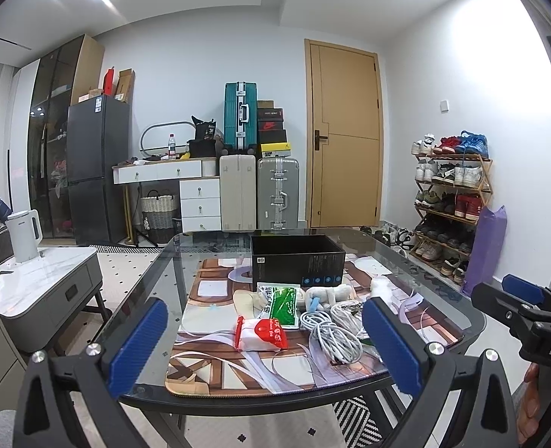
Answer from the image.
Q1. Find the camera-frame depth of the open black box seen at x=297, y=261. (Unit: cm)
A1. Its depth is about 41.5 cm.

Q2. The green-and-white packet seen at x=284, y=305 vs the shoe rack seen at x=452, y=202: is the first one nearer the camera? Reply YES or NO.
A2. YES.

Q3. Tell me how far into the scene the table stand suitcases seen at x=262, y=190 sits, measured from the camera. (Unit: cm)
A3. 190.0 cm, roughly.

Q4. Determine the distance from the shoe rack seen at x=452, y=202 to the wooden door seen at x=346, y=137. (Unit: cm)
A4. 138.6 cm

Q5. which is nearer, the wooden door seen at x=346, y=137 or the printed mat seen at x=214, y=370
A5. The printed mat is nearer the lens.

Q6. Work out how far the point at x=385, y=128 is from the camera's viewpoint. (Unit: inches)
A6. 93.5 in.

